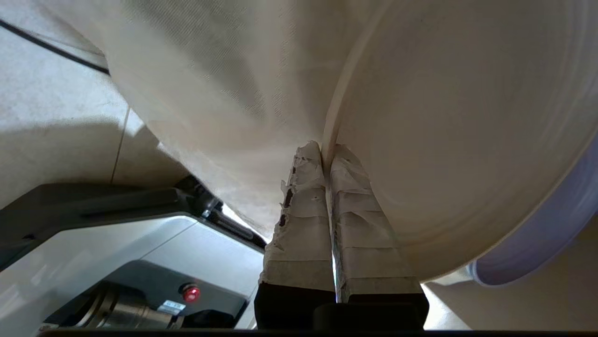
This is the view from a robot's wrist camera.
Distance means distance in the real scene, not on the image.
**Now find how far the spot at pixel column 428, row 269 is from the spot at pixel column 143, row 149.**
Around 22.5 inches.

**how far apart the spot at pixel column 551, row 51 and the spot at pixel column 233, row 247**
Around 17.8 inches.

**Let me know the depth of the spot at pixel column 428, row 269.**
Around 7.3 inches.

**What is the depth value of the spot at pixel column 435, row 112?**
Around 6.9 inches.

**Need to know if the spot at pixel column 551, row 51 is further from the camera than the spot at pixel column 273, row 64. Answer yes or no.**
Yes.

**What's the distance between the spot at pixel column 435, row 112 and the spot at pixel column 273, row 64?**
Around 3.8 inches.

